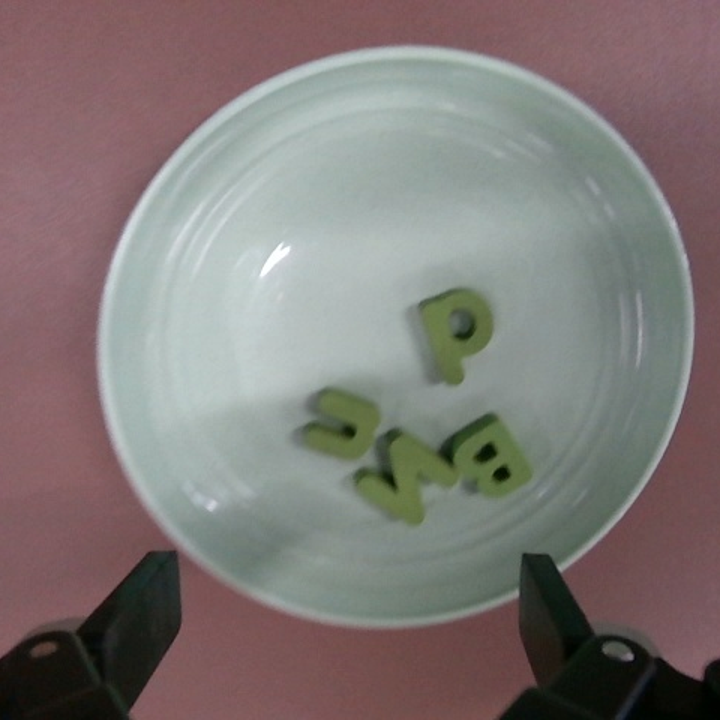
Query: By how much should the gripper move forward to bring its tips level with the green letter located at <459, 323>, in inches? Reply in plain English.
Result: Along where the gripper points, the separation between its tips and the green letter located at <459, 323> is 2.2 in.
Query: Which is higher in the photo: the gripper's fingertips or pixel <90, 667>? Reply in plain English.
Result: In the photo, the gripper's fingertips appear higher than pixel <90, 667>.
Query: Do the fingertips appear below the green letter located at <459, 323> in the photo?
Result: Yes.
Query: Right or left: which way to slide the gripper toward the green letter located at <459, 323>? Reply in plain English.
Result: The lateral correction needed for the green letter located at <459, 323> is to the right.
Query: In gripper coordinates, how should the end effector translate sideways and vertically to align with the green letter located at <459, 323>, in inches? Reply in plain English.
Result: The sideways and vertical offset from the gripper's axis to the green letter located at <459, 323> is 1.5 in to the right and 2.9 in up.
